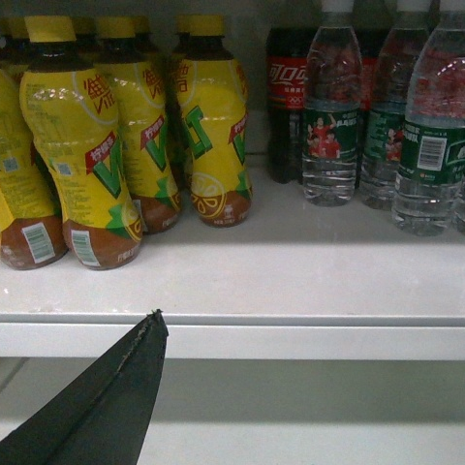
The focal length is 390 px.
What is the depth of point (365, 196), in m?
0.475
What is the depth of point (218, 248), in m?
0.392
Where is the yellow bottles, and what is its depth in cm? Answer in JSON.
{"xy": [86, 144], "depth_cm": 29.7}
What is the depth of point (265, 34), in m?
0.513
